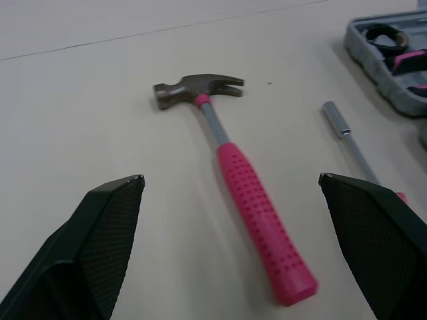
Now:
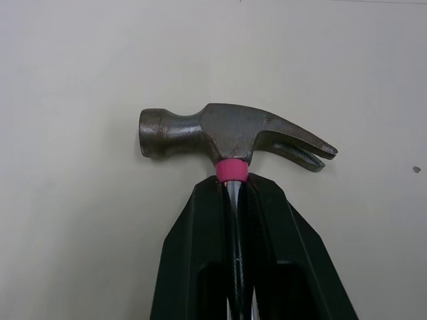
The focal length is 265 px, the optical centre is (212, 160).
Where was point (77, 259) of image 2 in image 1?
[149, 169]
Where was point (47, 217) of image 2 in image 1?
[121, 159]
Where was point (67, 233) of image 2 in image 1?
[137, 162]
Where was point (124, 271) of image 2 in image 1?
[176, 166]
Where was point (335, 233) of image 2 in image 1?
[268, 122]
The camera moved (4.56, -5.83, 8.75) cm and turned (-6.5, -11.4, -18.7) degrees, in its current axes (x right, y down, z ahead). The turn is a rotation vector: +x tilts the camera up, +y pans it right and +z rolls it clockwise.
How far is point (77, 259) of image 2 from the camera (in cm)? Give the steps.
Same point in image 1: (149, 169)
Lens distortion: small
Corrected for the turn = (149, 169) rotated by (6.5, 11.4, 18.7) degrees = (207, 128)
Disparity in y = 128 - 259 = -131 px
Pixels from centre = 128 - 160 = -32 px
Depth = (focal length * move down - pixels from centre * move ahead) / disparity = (265 * (-5.83) - (-32) * 8.75) / (-131) = (-1544.95 - (-280)) / (-131) = -1264.95 / (-131) = 9.7 cm
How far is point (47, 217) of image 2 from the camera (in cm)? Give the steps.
Same point in image 1: (121, 159)
Lens distortion: small
Corrected for the turn = (121, 159) rotated by (6.5, 11.4, 18.7) degrees = (185, 110)
Disparity in x = 185 - 47 = 138 px
Pixels from centre = 185 - 212 = -27 px
Depth = (focal length * move right - pixels from centre * move ahead) / disparity = (265 * 4.56 - (-27) * 8.75) / 138 = (1208.4 - (-236.25)) / 138 = 1444.65 / 138 = 10.5 cm
